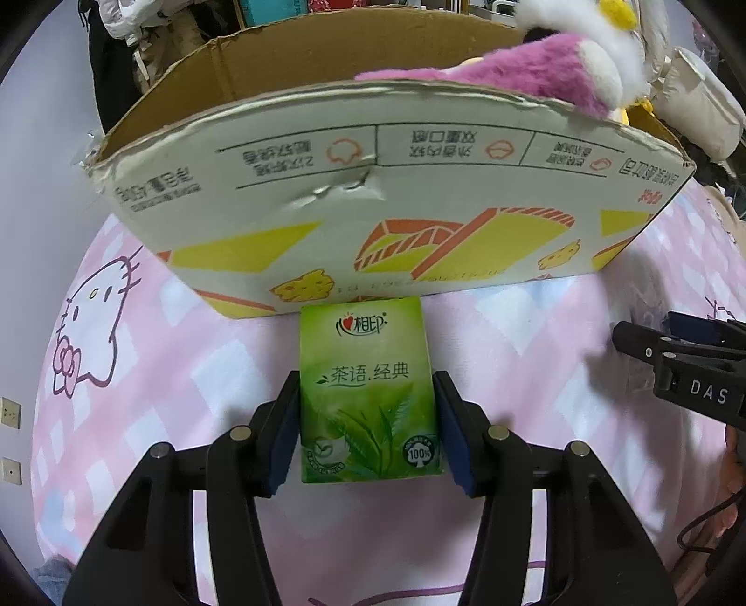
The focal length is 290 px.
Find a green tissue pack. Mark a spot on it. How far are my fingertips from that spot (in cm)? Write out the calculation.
Where the fingertips would meet: at (368, 379), depth ≈ 13.1 cm
Green tissue pack: at (369, 422), depth ≈ 9.6 cm
Forward = object depth - fingertip depth = 9.6 - 13.1 = -3.5 cm
Right of the fingertips ≈ 0.0 cm
Down from the fingertips ≈ 0.7 cm
Total distance = sqrt(forward^2 + right^2 + down^2) = sqrt((-3.5)^2 + 0.0^2 + 0.7^2) = 3.6 cm
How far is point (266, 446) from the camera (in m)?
0.071
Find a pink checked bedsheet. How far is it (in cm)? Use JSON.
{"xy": [143, 365], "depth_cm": 13.5}
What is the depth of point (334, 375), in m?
0.105
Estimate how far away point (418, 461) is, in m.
0.089
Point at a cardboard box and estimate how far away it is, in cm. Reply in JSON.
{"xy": [283, 183], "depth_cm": 6.5}
